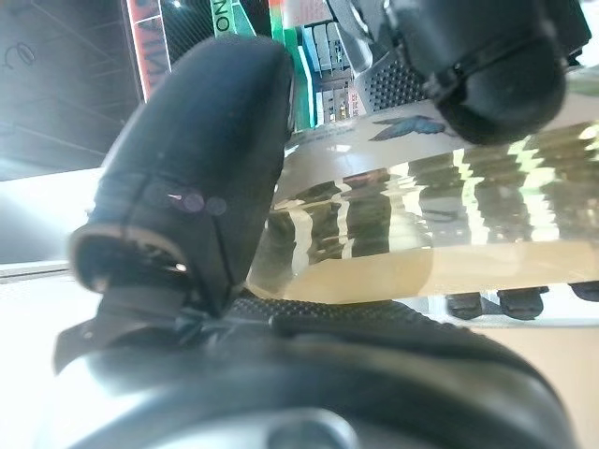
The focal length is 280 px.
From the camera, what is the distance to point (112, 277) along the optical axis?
5.7cm

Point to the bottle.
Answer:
(374,243)

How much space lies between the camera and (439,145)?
0.085 meters
